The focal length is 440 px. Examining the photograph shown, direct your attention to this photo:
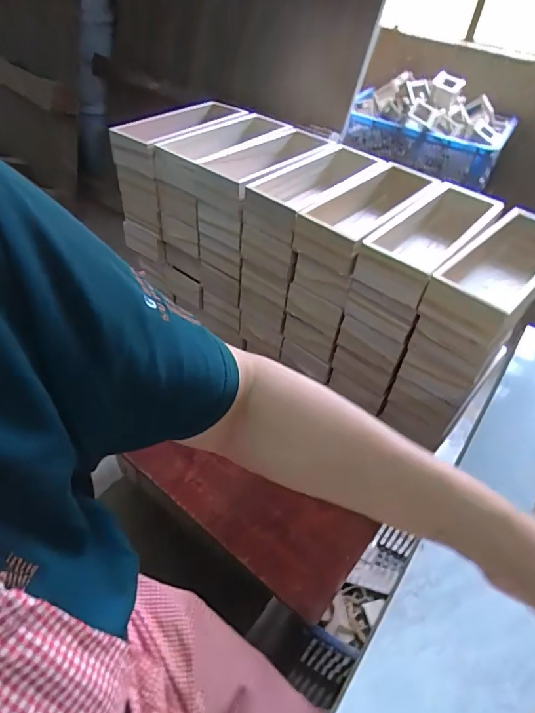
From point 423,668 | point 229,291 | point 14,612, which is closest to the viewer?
point 14,612

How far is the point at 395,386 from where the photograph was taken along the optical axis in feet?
2.277

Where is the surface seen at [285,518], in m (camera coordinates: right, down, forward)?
(0.029, 0.260, 0.706)

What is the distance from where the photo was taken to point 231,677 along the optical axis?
1.378 feet

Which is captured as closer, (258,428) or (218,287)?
(258,428)

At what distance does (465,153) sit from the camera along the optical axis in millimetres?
1521

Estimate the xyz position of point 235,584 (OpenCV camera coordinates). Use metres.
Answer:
(-0.075, 0.528, 1.013)

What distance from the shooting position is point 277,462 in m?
0.334

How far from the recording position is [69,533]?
208 millimetres

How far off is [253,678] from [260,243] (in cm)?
57.5

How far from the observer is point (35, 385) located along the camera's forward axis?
0.558 ft

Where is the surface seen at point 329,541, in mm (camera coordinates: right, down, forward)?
(96, 287, 681)

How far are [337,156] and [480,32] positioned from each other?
4.730ft

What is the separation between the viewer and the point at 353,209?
738 millimetres

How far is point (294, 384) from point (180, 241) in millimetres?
623

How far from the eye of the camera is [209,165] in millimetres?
758

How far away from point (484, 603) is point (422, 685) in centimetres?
9.3

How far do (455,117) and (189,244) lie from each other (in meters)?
1.317

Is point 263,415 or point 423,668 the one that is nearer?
point 263,415

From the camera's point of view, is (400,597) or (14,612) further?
(400,597)

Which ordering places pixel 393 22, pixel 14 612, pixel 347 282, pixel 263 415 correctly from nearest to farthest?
1. pixel 14 612
2. pixel 263 415
3. pixel 347 282
4. pixel 393 22

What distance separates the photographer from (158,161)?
2.588ft

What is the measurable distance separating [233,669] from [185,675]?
54 millimetres
